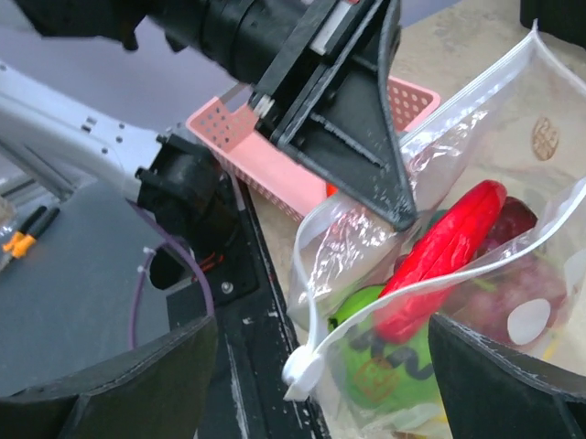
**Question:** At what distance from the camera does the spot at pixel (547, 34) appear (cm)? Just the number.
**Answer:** 55

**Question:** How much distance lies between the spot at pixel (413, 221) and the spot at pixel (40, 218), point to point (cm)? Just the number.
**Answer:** 68

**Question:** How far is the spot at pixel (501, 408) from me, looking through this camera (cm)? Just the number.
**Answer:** 8

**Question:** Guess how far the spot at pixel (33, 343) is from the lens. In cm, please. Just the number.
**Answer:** 54

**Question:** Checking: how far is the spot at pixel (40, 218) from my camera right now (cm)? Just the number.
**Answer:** 69

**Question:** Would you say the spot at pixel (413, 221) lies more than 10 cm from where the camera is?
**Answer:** yes

